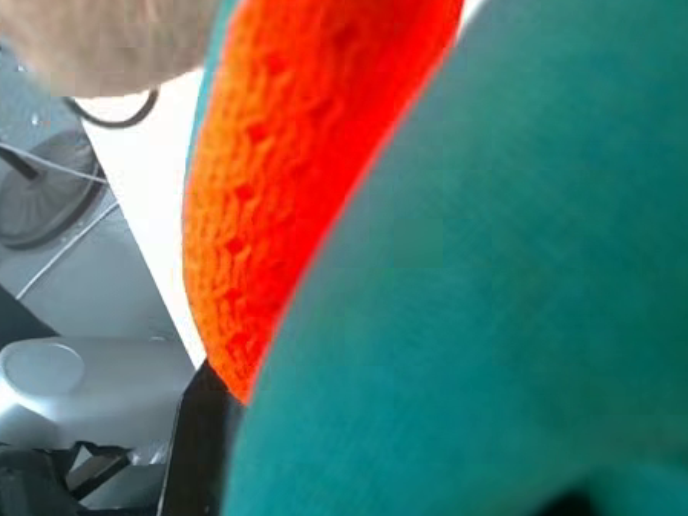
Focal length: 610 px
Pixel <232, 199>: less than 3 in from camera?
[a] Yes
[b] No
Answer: a
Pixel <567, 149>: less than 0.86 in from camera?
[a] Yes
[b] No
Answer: b
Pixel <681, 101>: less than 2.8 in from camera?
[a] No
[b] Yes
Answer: b
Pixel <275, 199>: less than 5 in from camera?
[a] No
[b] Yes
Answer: b
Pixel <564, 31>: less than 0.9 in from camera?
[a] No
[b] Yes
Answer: a
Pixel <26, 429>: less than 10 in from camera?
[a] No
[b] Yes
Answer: a
